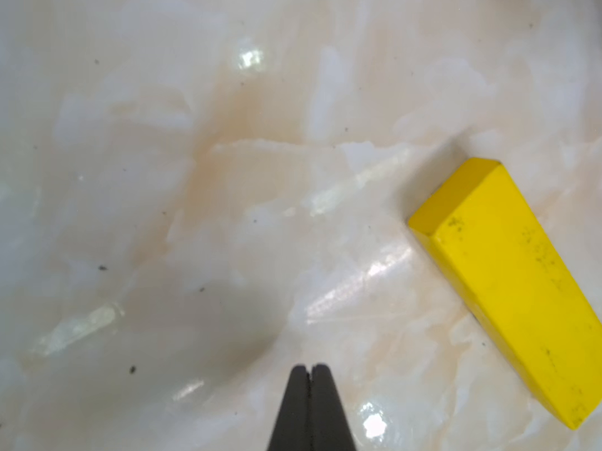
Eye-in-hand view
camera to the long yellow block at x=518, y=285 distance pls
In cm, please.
Close to 11.2 cm.
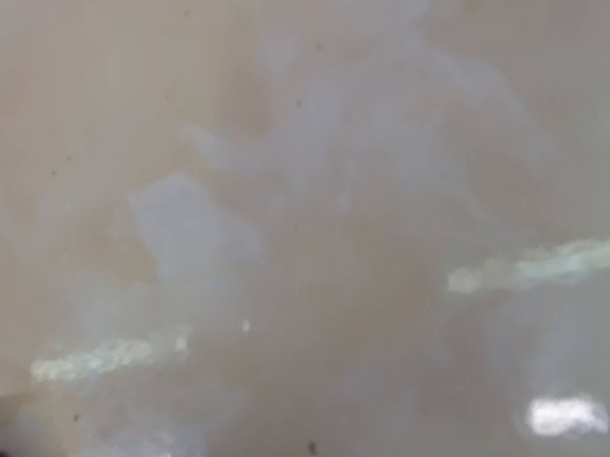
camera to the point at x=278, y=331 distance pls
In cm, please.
Close to 9.0 cm.
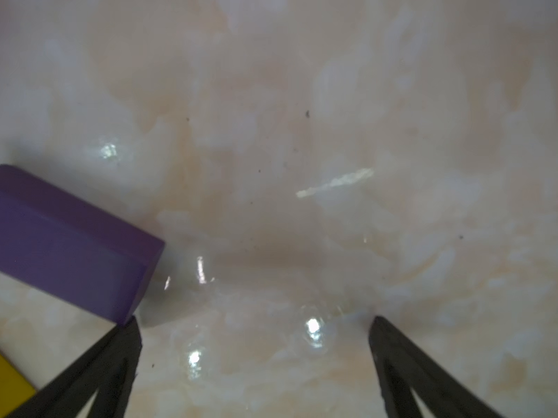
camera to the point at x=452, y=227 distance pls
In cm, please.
Close to 9.2 cm.
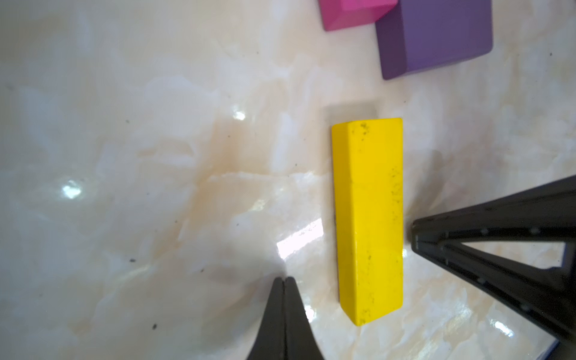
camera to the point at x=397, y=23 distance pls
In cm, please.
Close to 8.9 cm.
